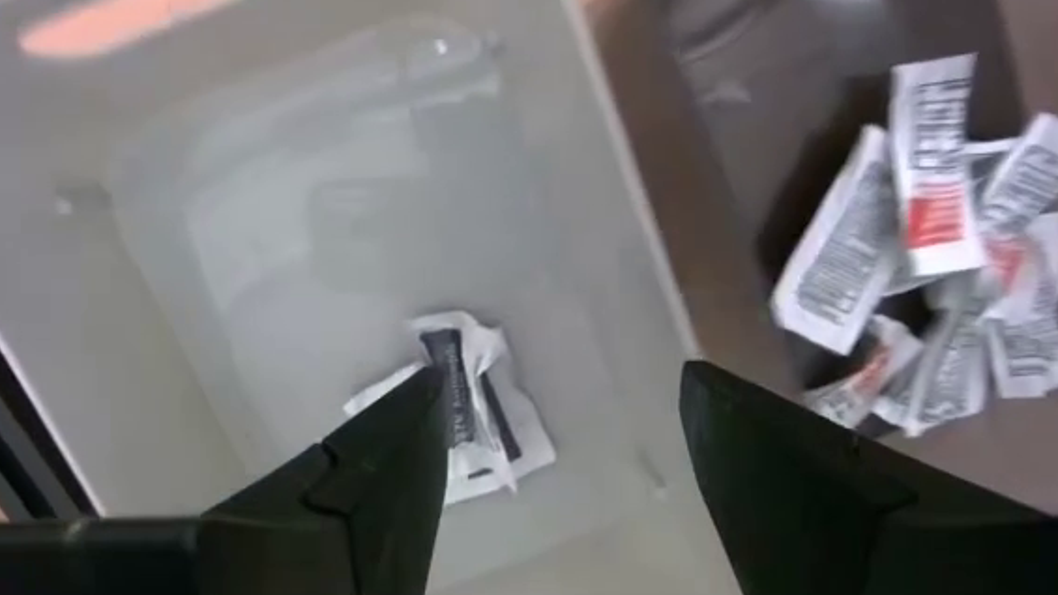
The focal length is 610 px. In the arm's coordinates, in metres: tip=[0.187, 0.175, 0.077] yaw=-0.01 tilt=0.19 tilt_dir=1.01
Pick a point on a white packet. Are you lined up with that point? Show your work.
White packet: at (839, 270)
Going straight down, the gripper lands at: (512, 290)
Error right in the image ≈ 0.095 m
Error up in the image ≈ 0.008 m
Image right, in the arm's axes = (cos(yaw), sin(yaw)) = (cos(-0.01), sin(-0.01)) = (1.000, -0.010)
Image up, in the arm's axes = (-sin(yaw), cos(yaw)) = (0.010, 1.000)
Move = error right × image right + error up × image up = 0.095 × (1.000, -0.010) + 0.008 × (0.010, 1.000) = (0.095, 0.007) m
Goal = tip + move = (0.187, 0.175) + (0.095, 0.007) = (0.282, 0.182) m
Length of the move = √(0.095² + 0.007²) = 0.095 m
Lined up (within 0.02 m)? 0.095 ≥ 0.02, so no
